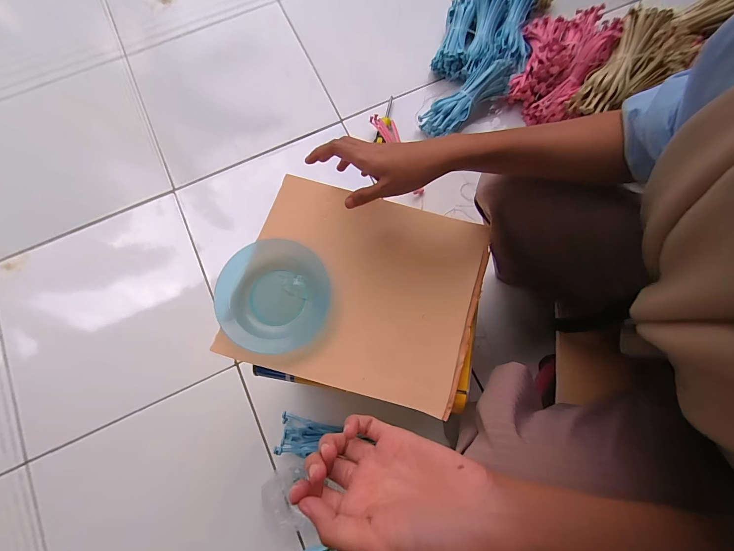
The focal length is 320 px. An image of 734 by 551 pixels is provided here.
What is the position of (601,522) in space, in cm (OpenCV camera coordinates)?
(14.2, 15.0, 19.5)

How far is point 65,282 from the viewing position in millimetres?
641

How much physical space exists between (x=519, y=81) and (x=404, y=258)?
562 mm

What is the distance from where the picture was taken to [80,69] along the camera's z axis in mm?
756

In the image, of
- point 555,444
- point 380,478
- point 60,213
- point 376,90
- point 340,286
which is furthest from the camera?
point 376,90

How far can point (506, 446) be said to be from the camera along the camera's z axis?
0.870ft

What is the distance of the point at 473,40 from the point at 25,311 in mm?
1060

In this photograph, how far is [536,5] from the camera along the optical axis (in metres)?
0.735

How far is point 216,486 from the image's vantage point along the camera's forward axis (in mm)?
620

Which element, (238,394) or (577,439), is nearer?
(577,439)

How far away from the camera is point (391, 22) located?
1.023m

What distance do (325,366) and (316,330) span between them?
4.3cm

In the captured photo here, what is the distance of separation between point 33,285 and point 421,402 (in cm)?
76.8

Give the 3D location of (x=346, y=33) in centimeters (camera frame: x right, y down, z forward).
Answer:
(-6.7, -77.3, 102.9)

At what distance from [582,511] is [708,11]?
3.241 ft

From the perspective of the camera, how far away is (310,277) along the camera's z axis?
0.389 metres

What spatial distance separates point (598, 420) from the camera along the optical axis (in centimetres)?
30.9

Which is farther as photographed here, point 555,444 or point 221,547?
point 221,547

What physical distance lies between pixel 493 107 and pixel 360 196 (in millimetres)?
564

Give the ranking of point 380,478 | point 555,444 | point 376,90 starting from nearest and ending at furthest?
point 380,478, point 555,444, point 376,90

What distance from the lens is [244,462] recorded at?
63.5 cm

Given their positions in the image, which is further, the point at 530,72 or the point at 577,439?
the point at 530,72

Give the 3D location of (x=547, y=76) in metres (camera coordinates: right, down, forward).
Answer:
(0.360, -0.397, 0.643)
